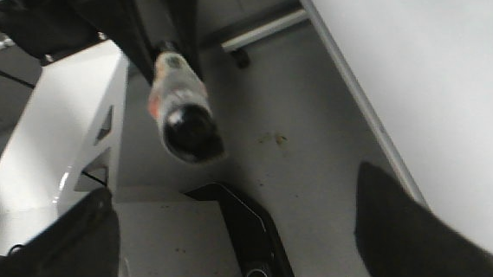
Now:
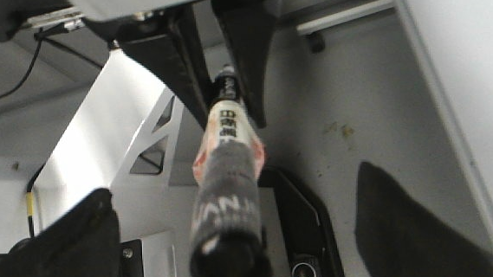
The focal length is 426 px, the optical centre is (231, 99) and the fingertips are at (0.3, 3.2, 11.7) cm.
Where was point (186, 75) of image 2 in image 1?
[132, 32]
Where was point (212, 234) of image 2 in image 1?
[175, 108]
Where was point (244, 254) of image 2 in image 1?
[201, 125]
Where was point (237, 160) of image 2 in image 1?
[185, 75]
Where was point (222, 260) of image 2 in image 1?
[185, 128]
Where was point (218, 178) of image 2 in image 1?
[172, 80]
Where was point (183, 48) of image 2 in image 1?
[127, 6]
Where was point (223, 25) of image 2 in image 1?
out of view
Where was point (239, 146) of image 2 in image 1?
[184, 69]
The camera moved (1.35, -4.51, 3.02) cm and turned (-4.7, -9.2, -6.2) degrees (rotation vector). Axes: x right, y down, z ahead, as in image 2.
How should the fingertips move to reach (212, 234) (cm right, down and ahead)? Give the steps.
Same point in image 1: (175, 108)
Lens distortion: small
Corrected for the turn = (175, 108) rotated by (4.7, 9.2, 6.2) degrees = (245, 71)
Parallax in y = 71 - 234 = -163 px
Pixels from centre = 71 - 99 = -28 px
Depth = (focal length * move down - pixels from centre * move ahead) / parallax = (426 * (-4.51) - (-28) * 3.02) / (-163) = (-1921.26 - (-84.56)) / (-163) = -1836.7 / (-163) = 11.3 cm
Right of the camera = (x - centre x) * depth / focal length = (212 - 231) * 11.3 / 426 = -0.5 cm
Down from the camera = (y - centre y) * depth / focal length = (234 - 99) * 11.3 / 426 = 3.6 cm
Offset = (right, down, depth) - fingertips = (-0.5, 3.6, 11.3) - (0.3, 3.2, 11.7) = (-0.8, 0.4, -0.4) cm
If I closed now, would that point be between the fingertips? yes
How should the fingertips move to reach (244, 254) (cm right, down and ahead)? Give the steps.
Same point in image 1: (201, 125)
Lens distortion: small
Corrected for the turn = (201, 125) rotated by (4.7, 9.2, 6.2) degrees = (269, 90)
Parallax in y = 90 - 254 = -164 px
Pixels from centre = 90 - 99 = -9 px
Depth = (focal length * move down - pixels from centre * move ahead) / parallax = (426 * (-4.51) - (-9) * 3.02) / (-164) = (-1921.26 - (-27.18)) / (-164) = -1894.08 / (-164) = 11.5 cm
Right of the camera = (x - centre x) * depth / focal length = (244 - 231) * 11.5 / 426 = 0.4 cm
Down from the camera = (y - centre y) * depth / focal length = (254 - 99) * 11.5 / 426 = 4.2 cm
Offset = (right, down, depth) - fingertips = (0.4, 4.2, 11.5) - (0.3, 3.2, 11.7) = (0.1, 1.0, -0.2) cm
If I closed now, would that point be between the fingertips? yes
